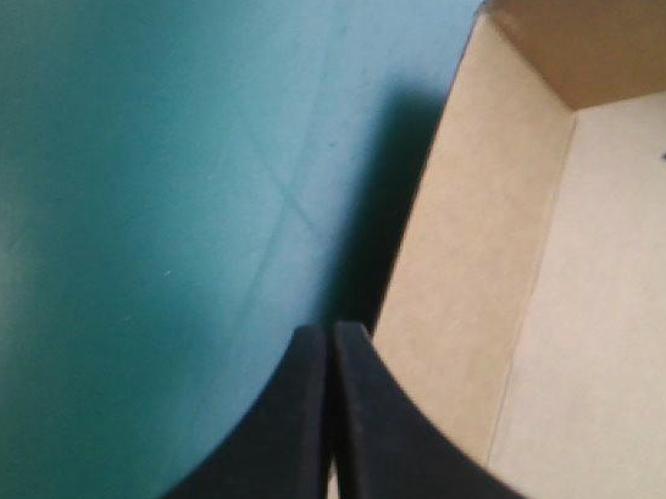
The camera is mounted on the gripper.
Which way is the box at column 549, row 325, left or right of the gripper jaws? Right
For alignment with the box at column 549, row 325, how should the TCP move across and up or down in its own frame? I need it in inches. 4.5 in right / 3.6 in down
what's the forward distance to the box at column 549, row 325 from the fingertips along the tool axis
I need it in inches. 6.4 in
